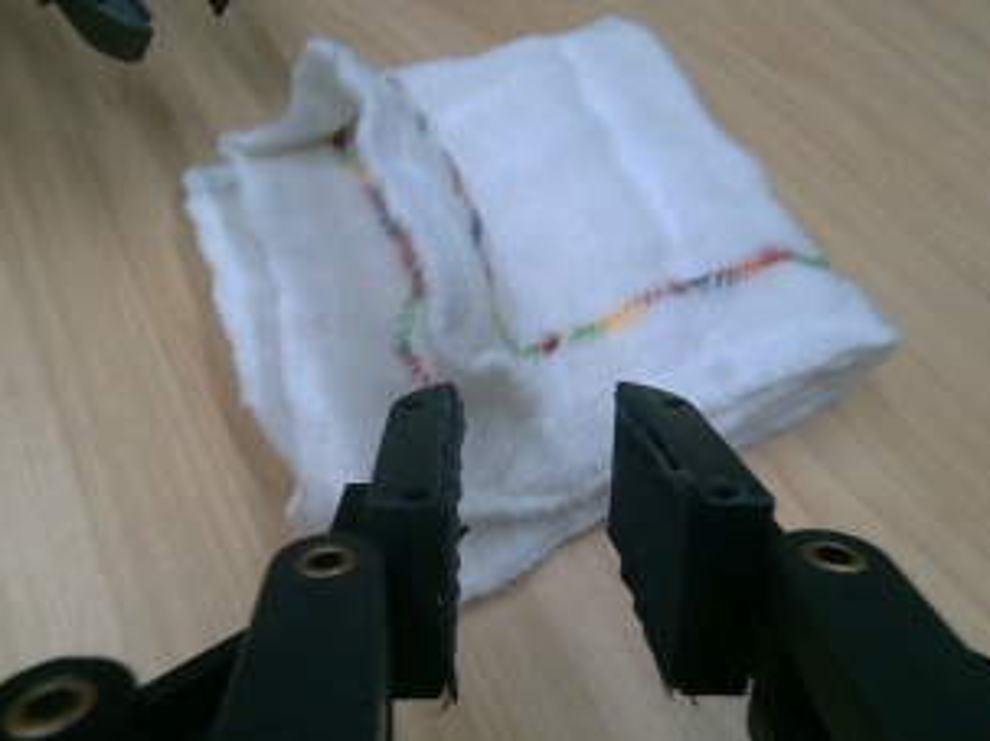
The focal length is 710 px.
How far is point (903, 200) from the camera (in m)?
0.236
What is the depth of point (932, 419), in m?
0.189
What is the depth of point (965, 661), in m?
0.056
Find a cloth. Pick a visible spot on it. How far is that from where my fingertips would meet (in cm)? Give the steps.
Where the fingertips would meet: at (531, 446), depth ≈ 11.2 cm
Cloth: at (495, 223), depth ≈ 16.7 cm
Forward = object depth − fingertip depth = 16.7 − 11.2 = 5.5 cm
Right of the fingertips ≈ -0.4 cm
Down from the fingertips ≈ -4.8 cm
Total distance = √(forward² + right² + down²) = √(5.5² + (-0.4)² + (-4.8)²) = 7.3 cm
